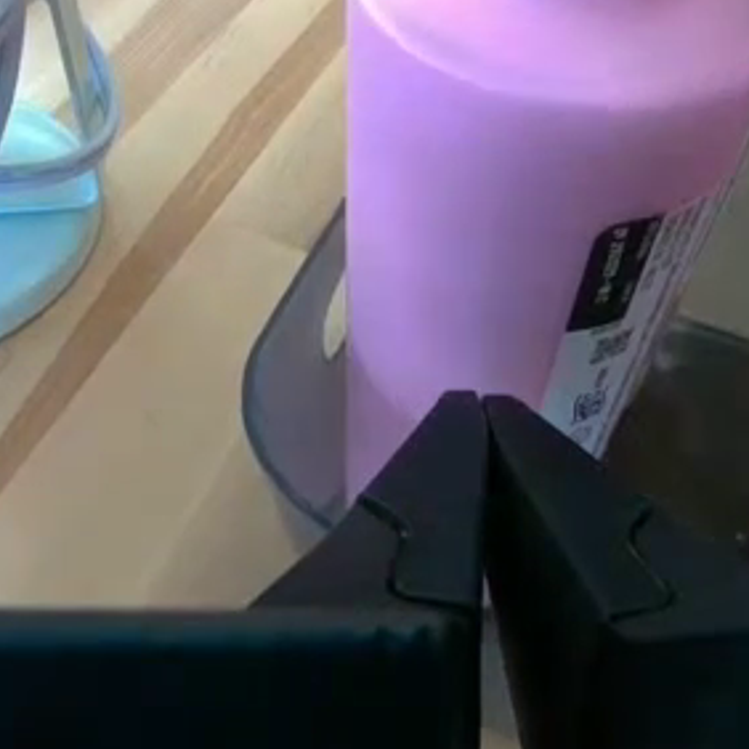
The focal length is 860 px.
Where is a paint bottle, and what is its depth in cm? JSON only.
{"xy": [569, 14], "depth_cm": 8.5}
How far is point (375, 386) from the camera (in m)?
0.123
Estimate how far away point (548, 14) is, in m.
0.085
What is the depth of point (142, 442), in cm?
20.9
